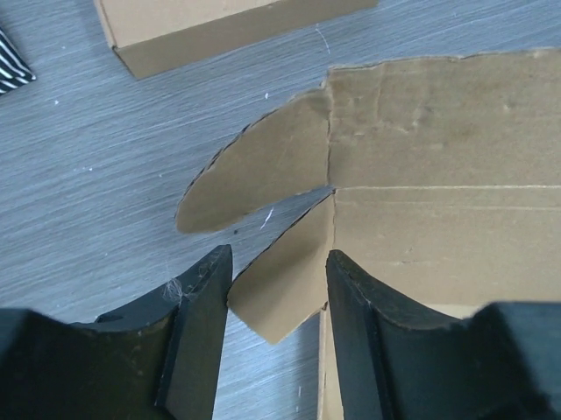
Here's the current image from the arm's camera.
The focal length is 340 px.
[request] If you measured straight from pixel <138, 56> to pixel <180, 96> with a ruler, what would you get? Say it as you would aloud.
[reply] five centimetres
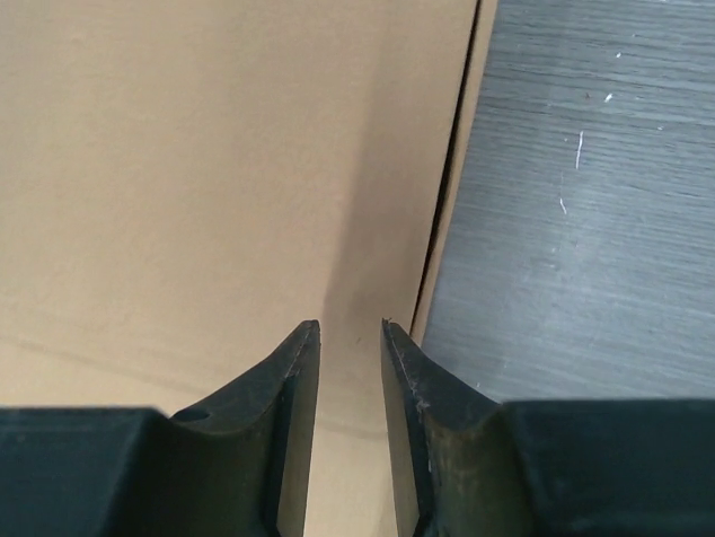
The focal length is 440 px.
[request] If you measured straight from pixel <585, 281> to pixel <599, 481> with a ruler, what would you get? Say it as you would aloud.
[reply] twenty-two centimetres
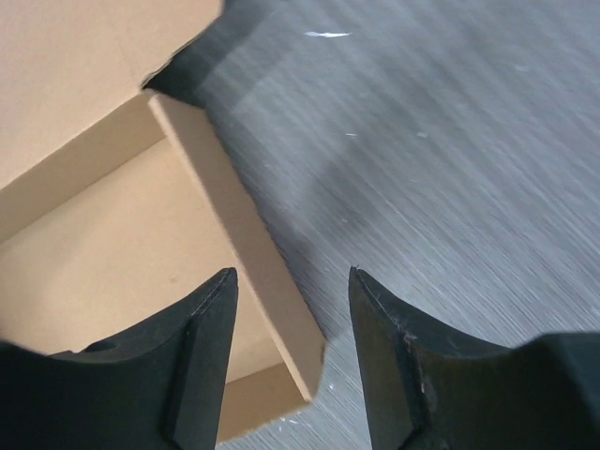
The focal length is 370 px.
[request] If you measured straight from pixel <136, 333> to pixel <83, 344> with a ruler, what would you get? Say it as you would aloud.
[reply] twenty-six centimetres
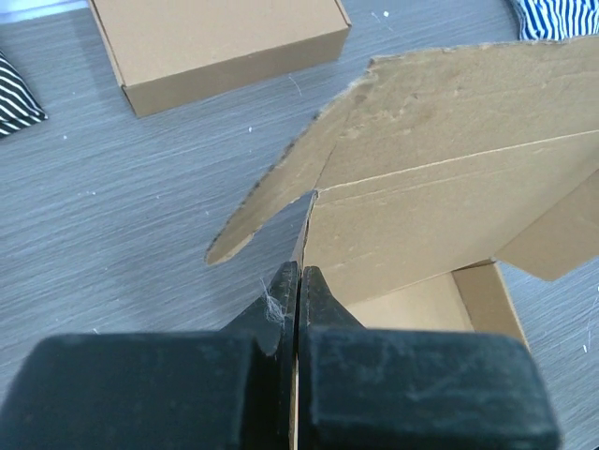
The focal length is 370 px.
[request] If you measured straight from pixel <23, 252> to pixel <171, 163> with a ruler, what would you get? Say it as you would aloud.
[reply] seventeen centimetres
